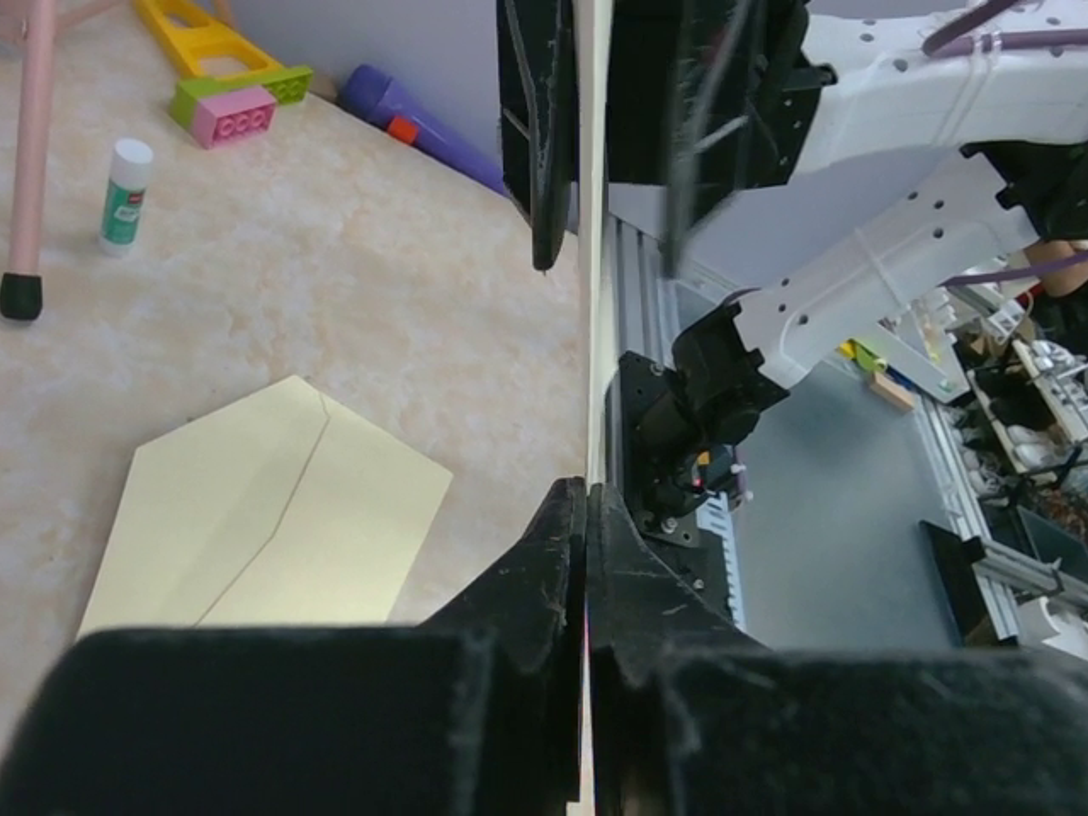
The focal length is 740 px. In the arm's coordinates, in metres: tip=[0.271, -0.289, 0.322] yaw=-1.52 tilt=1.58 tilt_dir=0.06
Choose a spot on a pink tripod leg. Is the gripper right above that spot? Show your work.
Pink tripod leg: at (33, 136)
Where the gripper would land: (261, 809)
Gap right in the image: about -0.220 m
Gap up in the image: about 0.285 m
Image right, in the arm's axes = (cos(yaw), sin(yaw)) = (cos(-1.52), sin(-1.52)) = (0.051, -0.999)
Image up, in the arm's axes = (-sin(yaw), cos(yaw)) = (0.999, 0.051)
Move = gap right * image right + gap up * image up = -0.220 * (0.051, -0.999) + 0.285 * (0.999, 0.051) = (0.273, 0.234) m
Goal = tip + move = (0.271, -0.289) + (0.273, 0.234) = (0.544, -0.055) m
Length of the move = sqrt(0.273^2 + 0.234^2) = 0.360 m
Lined up (within 0.02 m)? 0.360 >= 0.02, so no
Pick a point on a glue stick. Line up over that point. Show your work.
Glue stick: at (133, 153)
Where the gripper would land: (261, 809)
Gap right in the image: about -0.177 m
Gap up in the image: about 0.302 m
Image right, in the arm's axes = (cos(yaw), sin(yaw)) = (cos(-1.52), sin(-1.52)) = (0.051, -0.999)
Image up, in the arm's axes = (-sin(yaw), cos(yaw)) = (0.999, 0.051)
Move = gap right * image right + gap up * image up = -0.177 * (0.051, -0.999) + 0.302 * (0.999, 0.051) = (0.293, 0.192) m
Goal = tip + move = (0.271, -0.289) + (0.293, 0.192) = (0.564, -0.097) m
Length of the move = sqrt(0.293^2 + 0.192^2) = 0.350 m
Lined up before the move (within 0.02 m)? 0.350 >= 0.02, so no
